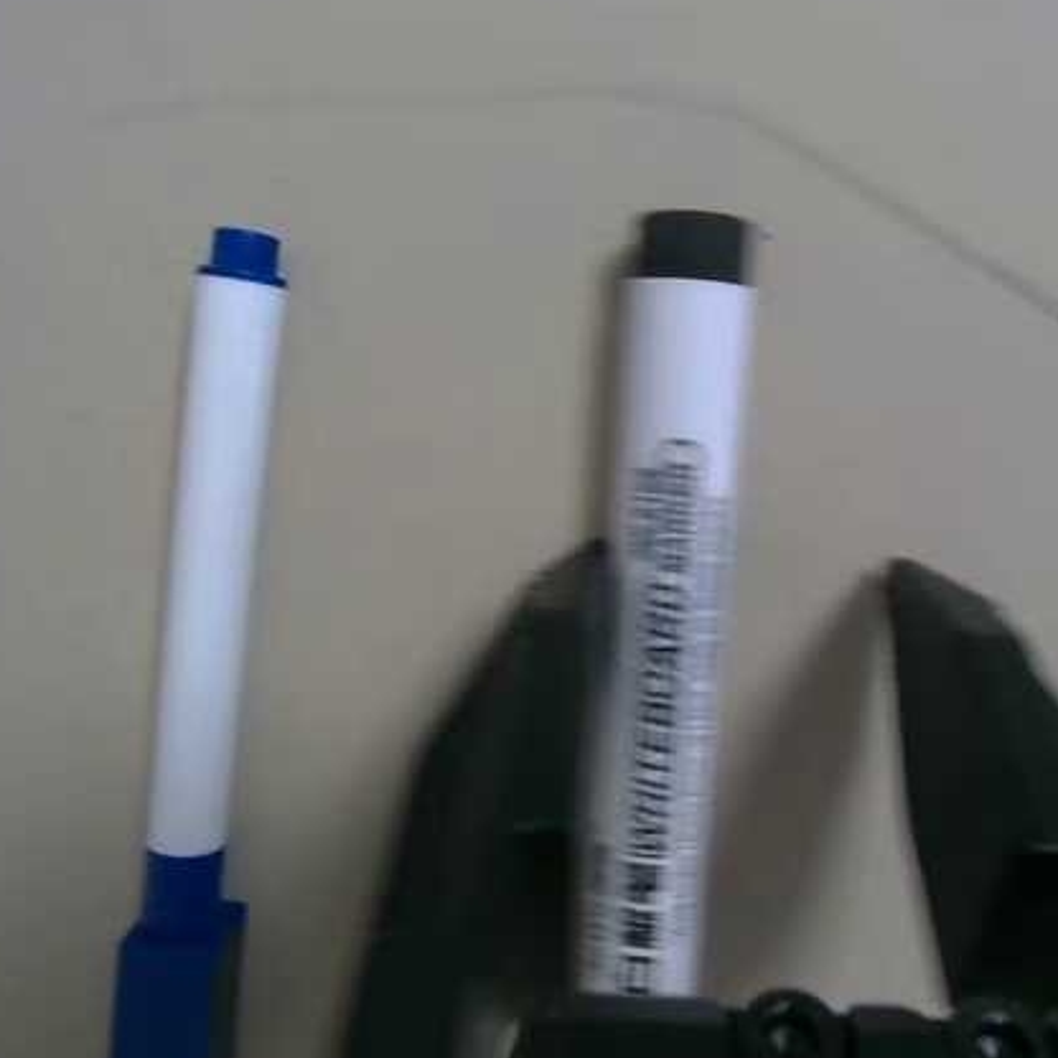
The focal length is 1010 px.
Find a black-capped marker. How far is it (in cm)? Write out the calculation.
Pixel: (670, 609)
Opposite edges: (616, 599), (720, 607)
Span in pixels = sqrt((720 - 616)^2 + (607 - 599)^2) = 104 px
True span: about 1.2 cm
Distance from the camera = focal length * true span / span in pixels = 1010 * 1.2 / 104 = 11.7 cm
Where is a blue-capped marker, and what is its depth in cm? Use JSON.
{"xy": [202, 685], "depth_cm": 12.1}
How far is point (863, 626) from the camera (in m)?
0.133
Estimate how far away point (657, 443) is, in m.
0.119
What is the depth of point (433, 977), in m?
0.065
